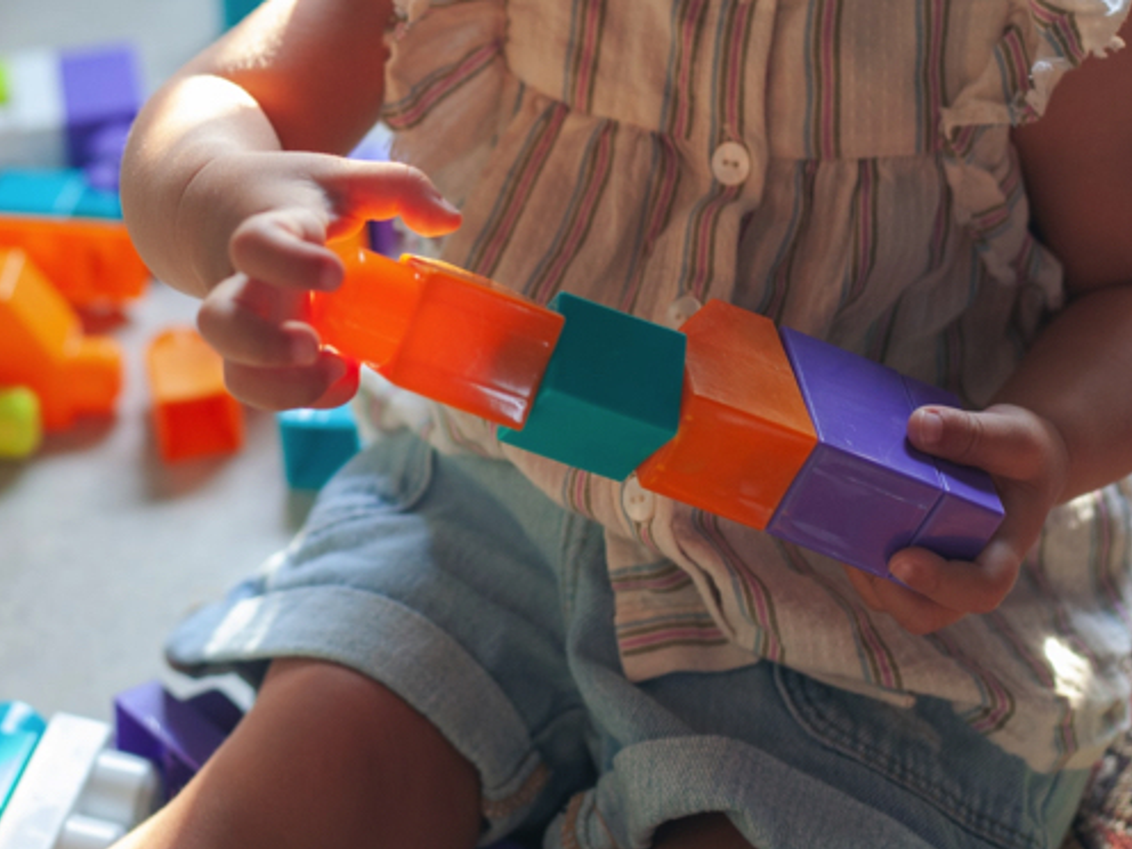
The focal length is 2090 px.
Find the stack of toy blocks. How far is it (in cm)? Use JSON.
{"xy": [676, 405], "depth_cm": 46.8}
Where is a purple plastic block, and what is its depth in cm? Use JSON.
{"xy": [854, 462], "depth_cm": 47.8}
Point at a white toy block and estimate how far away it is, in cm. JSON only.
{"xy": [26, 117], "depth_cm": 90.2}
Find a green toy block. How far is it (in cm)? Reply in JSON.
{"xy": [605, 391], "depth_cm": 46.1}
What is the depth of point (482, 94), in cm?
57.3
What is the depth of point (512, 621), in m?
0.59
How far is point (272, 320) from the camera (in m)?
0.45
